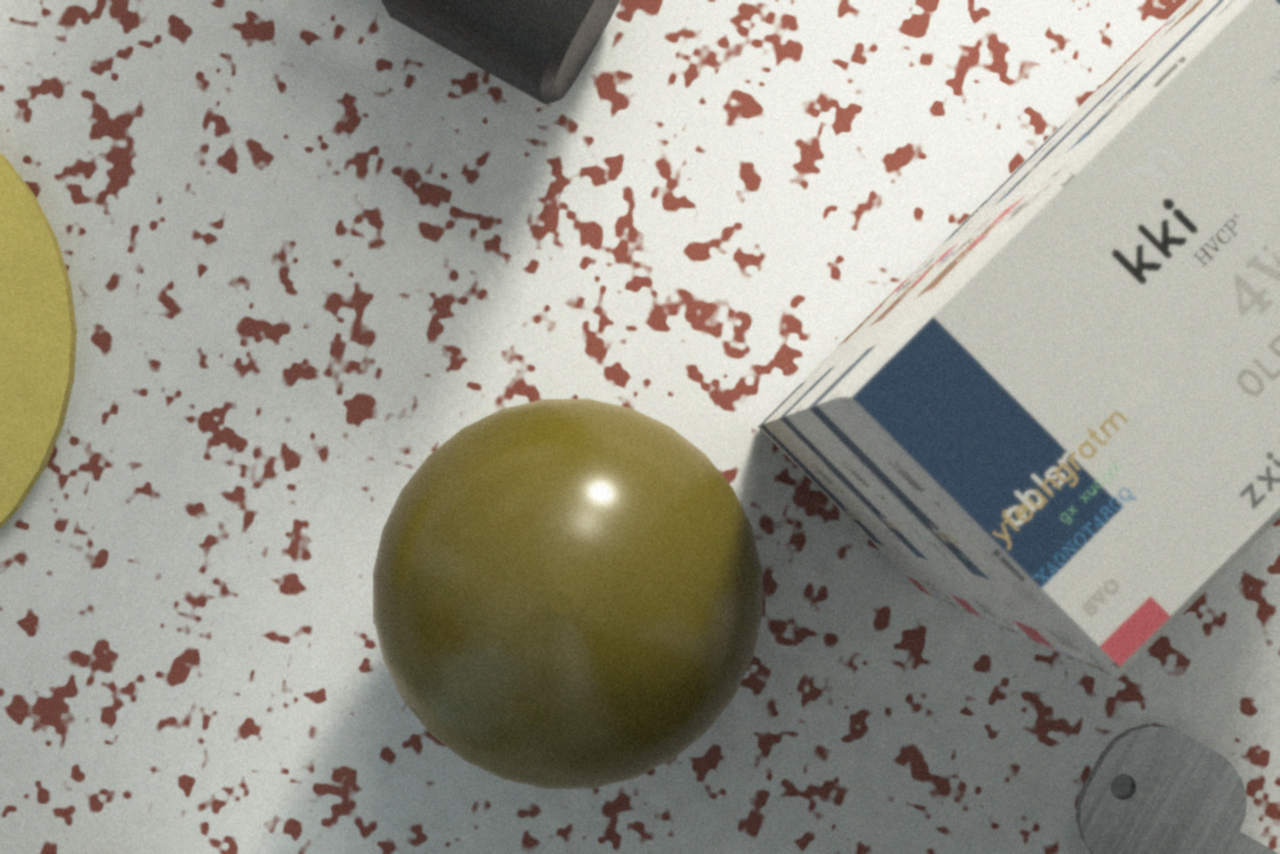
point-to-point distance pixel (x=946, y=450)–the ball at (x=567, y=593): 112 mm.
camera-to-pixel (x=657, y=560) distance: 335 mm.
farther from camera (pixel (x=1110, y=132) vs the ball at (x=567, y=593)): The ball at (x=567, y=593).
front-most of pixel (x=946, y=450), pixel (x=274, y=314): Pixel (x=946, y=450).
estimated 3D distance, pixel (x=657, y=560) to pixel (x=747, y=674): 58 mm.
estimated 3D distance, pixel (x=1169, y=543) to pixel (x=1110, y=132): 38 mm.
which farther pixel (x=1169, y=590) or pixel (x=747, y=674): Pixel (x=747, y=674).
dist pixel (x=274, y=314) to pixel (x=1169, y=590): 196 mm.
